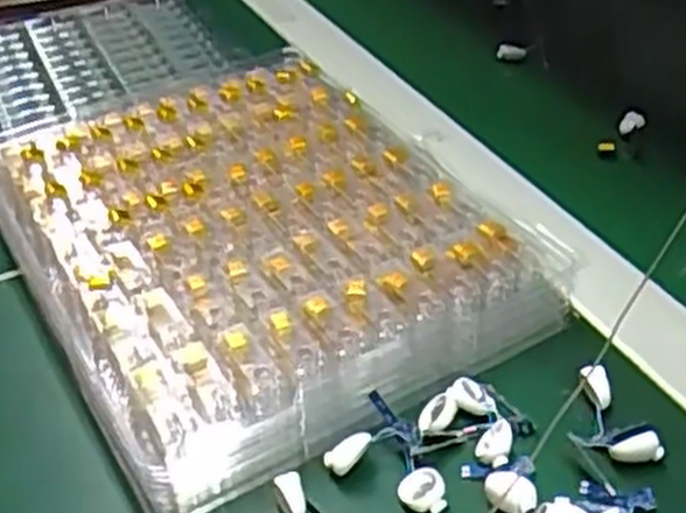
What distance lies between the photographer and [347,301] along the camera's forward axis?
0.38 metres

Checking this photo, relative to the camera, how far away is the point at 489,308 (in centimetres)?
38.0

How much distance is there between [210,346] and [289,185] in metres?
0.12

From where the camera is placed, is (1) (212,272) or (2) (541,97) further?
(2) (541,97)

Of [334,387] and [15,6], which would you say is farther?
[15,6]

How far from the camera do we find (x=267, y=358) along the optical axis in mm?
360

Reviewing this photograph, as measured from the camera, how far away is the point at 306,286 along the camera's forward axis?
390 millimetres

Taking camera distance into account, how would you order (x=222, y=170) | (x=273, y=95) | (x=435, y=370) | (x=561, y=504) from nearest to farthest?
1. (x=561, y=504)
2. (x=435, y=370)
3. (x=222, y=170)
4. (x=273, y=95)

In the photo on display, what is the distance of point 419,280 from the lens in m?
0.39

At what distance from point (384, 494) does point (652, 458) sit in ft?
0.33

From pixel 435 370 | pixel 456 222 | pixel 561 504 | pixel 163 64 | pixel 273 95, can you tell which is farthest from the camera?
pixel 163 64

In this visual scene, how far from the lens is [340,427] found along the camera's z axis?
352 mm

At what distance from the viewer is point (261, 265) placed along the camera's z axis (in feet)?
1.30

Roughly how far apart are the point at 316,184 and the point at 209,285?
0.09 metres

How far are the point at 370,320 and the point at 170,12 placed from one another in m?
0.42

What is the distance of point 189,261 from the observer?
1.351 feet

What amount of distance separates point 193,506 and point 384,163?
0.641 ft

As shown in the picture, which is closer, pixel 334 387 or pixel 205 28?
pixel 334 387

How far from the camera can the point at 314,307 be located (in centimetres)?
37.8

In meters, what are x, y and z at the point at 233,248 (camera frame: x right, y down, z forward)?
(-0.048, -0.003, 0.411)

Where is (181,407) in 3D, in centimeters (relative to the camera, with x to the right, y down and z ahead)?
(-5.8, 5.5, 34.3)

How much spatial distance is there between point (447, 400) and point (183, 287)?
120mm

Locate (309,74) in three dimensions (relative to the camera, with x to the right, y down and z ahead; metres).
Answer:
(-0.019, -0.106, 0.539)
